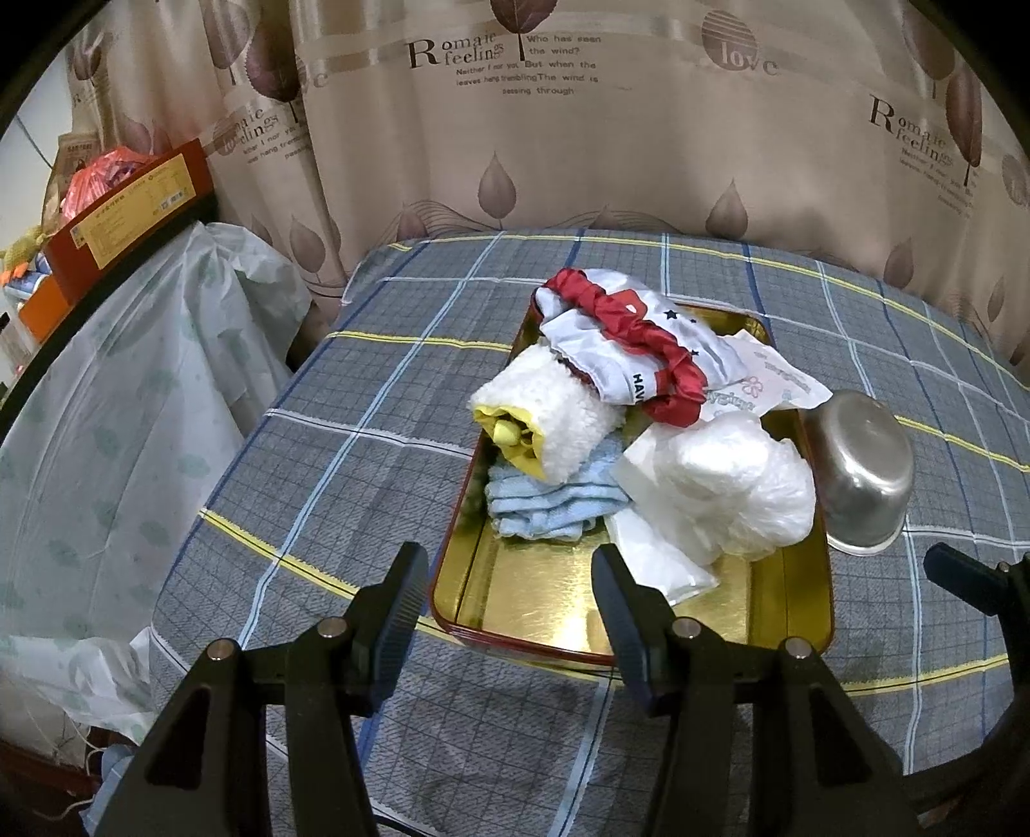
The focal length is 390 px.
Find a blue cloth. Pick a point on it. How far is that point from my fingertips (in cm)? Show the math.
Where the fingertips would meet: pixel (507, 545), depth ≈ 13.1 cm
Blue cloth: pixel (531, 510), depth ≈ 19.8 cm
Forward = object depth − fingertip depth = 19.8 − 13.1 = 6.7 cm
Right of the fingertips ≈ 1.2 cm
Down from the fingertips ≈ -0.1 cm
Straight-line distance = √(forward² + right² + down²) = √(6.7² + 1.2² + (-0.1)²) = 6.8 cm
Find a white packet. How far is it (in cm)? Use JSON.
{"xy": [774, 385], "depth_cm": 17.6}
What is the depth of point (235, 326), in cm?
58.2
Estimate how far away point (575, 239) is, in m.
0.430
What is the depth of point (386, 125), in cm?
36.2
